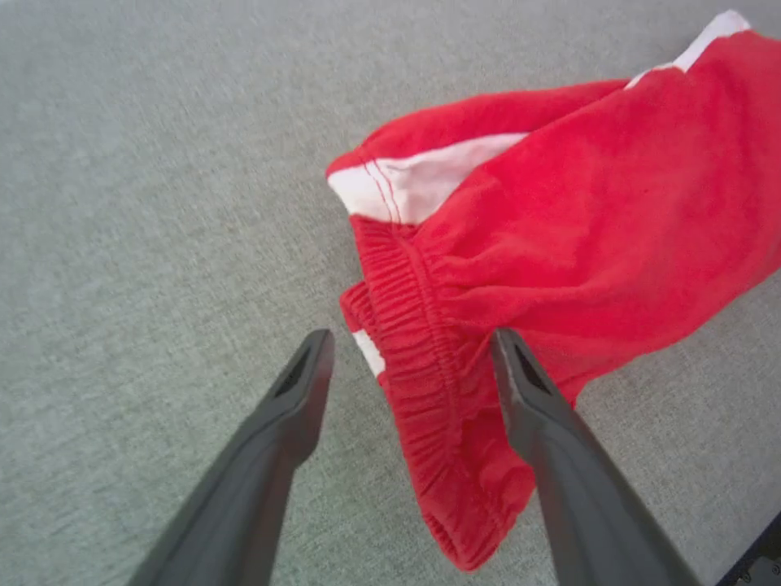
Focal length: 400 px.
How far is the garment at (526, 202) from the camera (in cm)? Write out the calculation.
Physical size ~ 13.0 cm
Edges: (437, 108), (662, 346)
Size in the image = sqrt((662 - 437)**2 + (346 - 108)**2) = 328 px
Distance from the camera = focal length * physical size / size in the image = 400 * 13.0 / 328 = 15.9 cm
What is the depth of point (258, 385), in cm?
14.0
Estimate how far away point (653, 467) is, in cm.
15.6
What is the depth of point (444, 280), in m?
0.136
